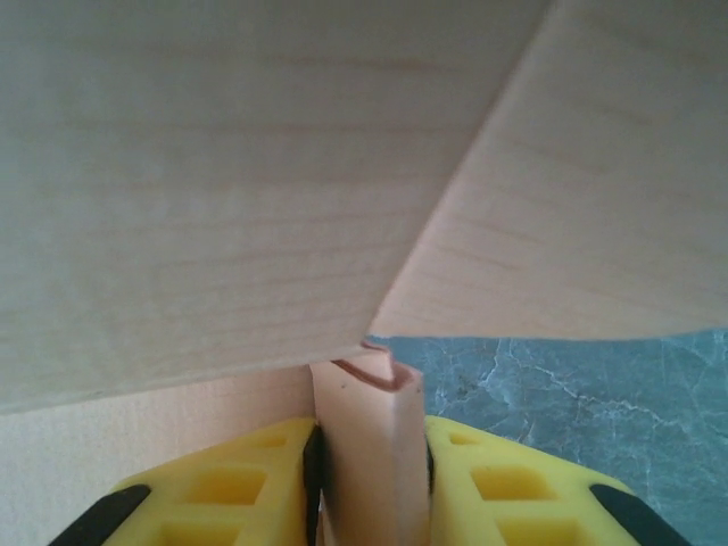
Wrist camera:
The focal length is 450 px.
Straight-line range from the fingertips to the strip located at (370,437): 0.021 m.
